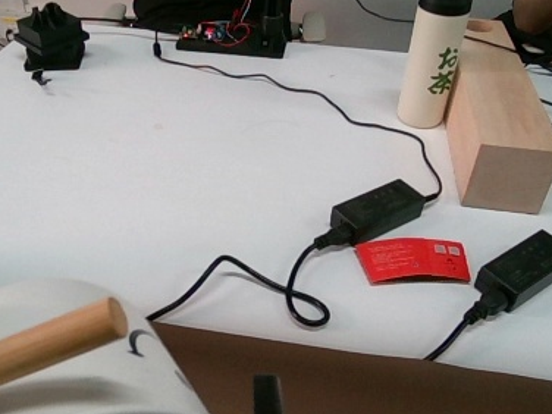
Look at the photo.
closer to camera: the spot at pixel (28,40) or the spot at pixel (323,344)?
spot at pixel (323,344)

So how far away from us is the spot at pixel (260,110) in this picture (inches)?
34.0

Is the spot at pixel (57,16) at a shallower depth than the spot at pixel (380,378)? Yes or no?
No.

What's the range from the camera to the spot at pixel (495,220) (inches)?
27.5

